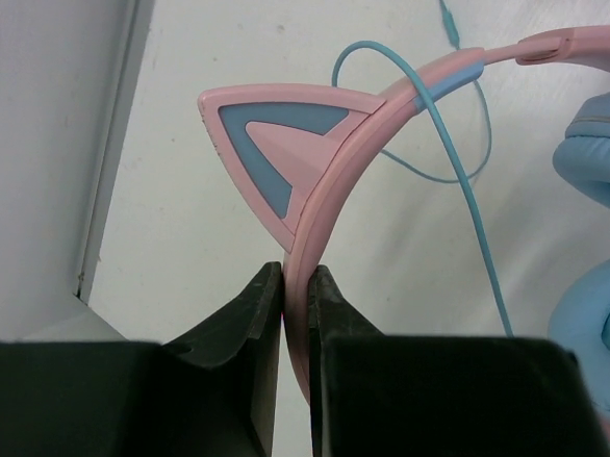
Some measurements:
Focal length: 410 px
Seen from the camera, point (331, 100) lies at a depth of 11.9 cm.
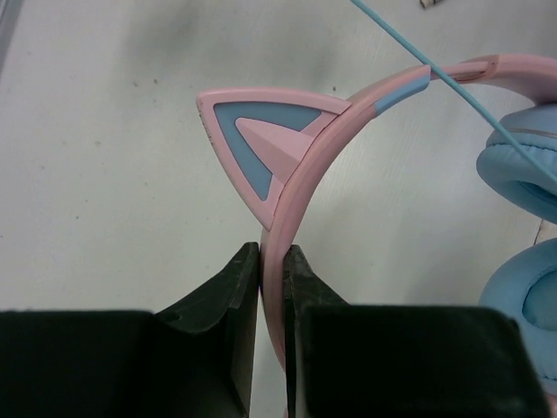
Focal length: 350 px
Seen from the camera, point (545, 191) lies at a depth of 14.9 cm.
